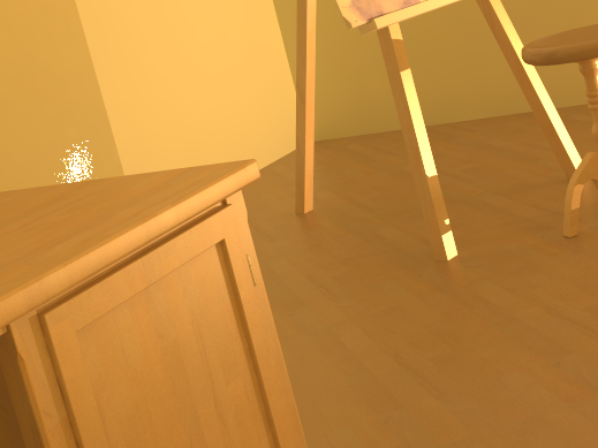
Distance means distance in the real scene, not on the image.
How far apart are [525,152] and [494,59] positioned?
0.88 metres

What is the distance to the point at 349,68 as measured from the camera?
525 cm

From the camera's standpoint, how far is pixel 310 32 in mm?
3701

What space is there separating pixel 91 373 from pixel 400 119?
211 cm

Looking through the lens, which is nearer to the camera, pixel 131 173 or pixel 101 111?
pixel 101 111

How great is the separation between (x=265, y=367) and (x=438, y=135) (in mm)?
3588

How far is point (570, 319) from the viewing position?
2.48 meters

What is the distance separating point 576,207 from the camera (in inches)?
119

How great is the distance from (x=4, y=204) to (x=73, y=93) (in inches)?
23.5

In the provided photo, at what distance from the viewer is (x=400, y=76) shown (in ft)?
10.1

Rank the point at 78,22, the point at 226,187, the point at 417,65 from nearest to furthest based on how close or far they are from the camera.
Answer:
the point at 226,187 → the point at 78,22 → the point at 417,65

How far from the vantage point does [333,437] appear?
2172mm

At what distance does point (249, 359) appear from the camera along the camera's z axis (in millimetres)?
1388

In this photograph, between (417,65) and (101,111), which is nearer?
(101,111)

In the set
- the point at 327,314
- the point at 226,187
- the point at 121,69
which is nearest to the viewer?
the point at 226,187

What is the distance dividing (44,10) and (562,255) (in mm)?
1602

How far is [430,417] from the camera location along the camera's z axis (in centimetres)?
216

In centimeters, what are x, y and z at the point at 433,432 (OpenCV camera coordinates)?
(26, 41, 210)

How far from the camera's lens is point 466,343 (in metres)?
2.48

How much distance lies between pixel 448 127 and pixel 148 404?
395cm

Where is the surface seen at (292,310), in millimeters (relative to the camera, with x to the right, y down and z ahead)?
(-22, 248, 2986)

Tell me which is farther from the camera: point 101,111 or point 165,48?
point 165,48

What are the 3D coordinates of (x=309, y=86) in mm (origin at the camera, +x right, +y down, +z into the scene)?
(38, -510, 3800)
